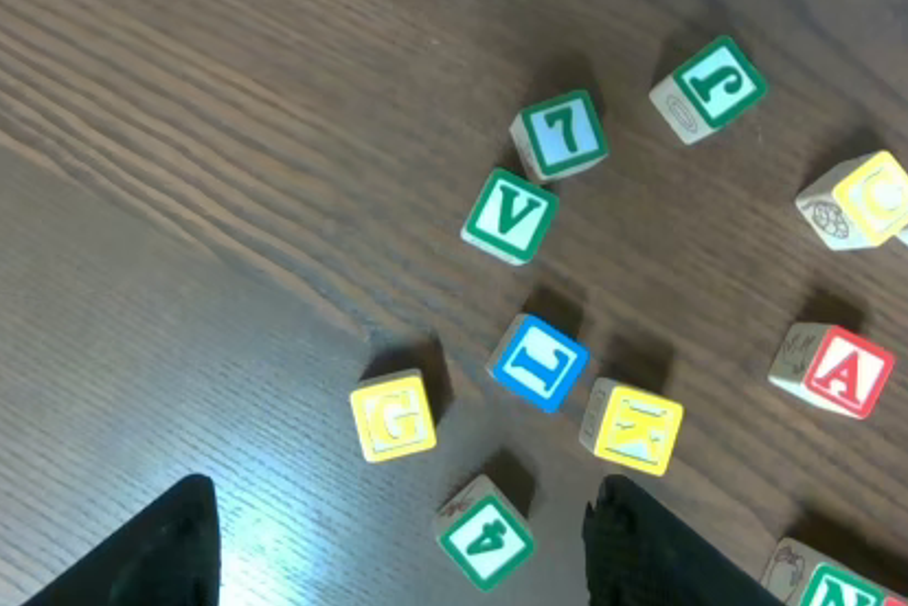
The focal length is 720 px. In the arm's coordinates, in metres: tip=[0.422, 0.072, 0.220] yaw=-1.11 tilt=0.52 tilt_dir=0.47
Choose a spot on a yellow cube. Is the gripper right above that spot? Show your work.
Yellow cube: pixel (389, 396)
Where the gripper would land: (395, 379)
Offset right in the image ≈ -0.002 m
Offset up in the image ≈ -0.007 m
Image right, in the arm's axes = (cos(yaw), sin(yaw)) = (cos(-1.11), sin(-1.11)) = (0.445, -0.896)
Image up, in the arm's axes = (-sin(yaw), cos(yaw)) = (0.896, 0.445)
Move = offset right × image right + offset up × image up = -0.002 × (0.445, -0.896) + (-0.007) × (0.896, 0.445) = (-0.007, -0.001) m
Goal = tip + move = (0.422, 0.072) + (-0.007, -0.001) = (0.415, 0.071) m
Length of the move = √((-0.007)² + (-0.001)²) = 0.007 m
Lined up (within 0.02 m)? 0.007 < 0.02, so yes
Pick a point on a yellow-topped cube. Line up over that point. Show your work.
Yellow-topped cube: pixel (863, 200)
Where the gripper would land: (395, 379)
Offset right in the image ≈ 0.191 m
Offset up in the image ≈ 0.075 m
Image right, in the arm's axes = (cos(yaw), sin(yaw)) = (cos(-1.11), sin(-1.11)) = (0.445, -0.896)
Image up, in the arm's axes = (-sin(yaw), cos(yaw)) = (0.896, 0.445)
Move = offset right × image right + offset up × image up = 0.191 × (0.445, -0.896) + 0.075 × (0.896, 0.445) = (0.152, -0.138) m
Goal = tip + move = (0.422, 0.072) + (0.152, -0.138) = (0.574, -0.066) m
Length of the move = √(0.152² + (-0.138)²) = 0.205 m
Lined up to begin with (within 0.02 m)? 0.205 ≥ 0.02, so no
